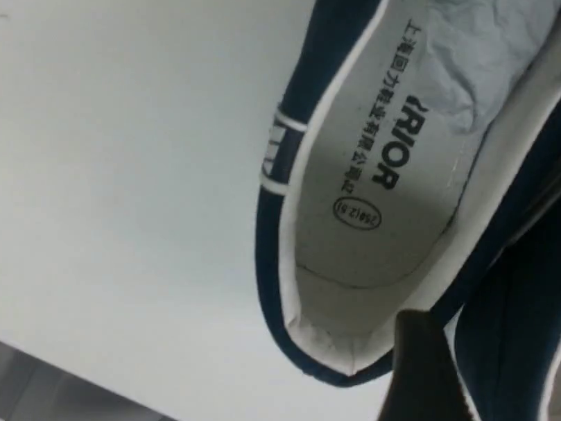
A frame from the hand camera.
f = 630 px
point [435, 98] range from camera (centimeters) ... 19.9
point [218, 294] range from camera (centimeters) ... 25.3
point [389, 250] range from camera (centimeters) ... 22.1
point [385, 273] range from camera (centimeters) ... 22.5
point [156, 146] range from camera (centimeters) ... 23.0
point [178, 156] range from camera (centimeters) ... 23.1
